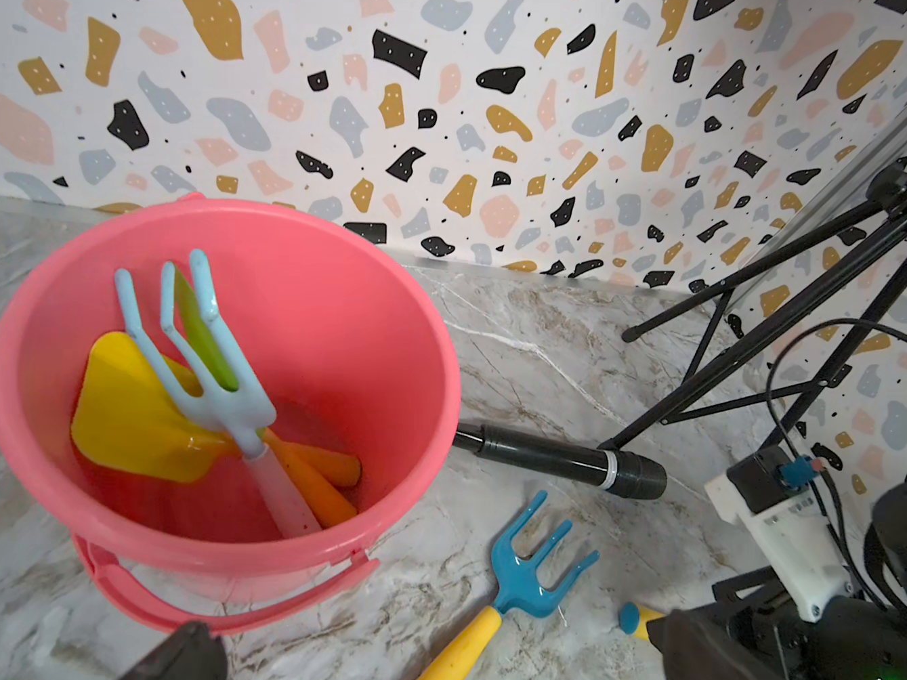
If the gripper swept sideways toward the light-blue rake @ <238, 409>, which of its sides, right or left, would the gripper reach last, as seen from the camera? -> Left.
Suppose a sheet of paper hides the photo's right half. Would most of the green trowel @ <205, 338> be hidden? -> No.
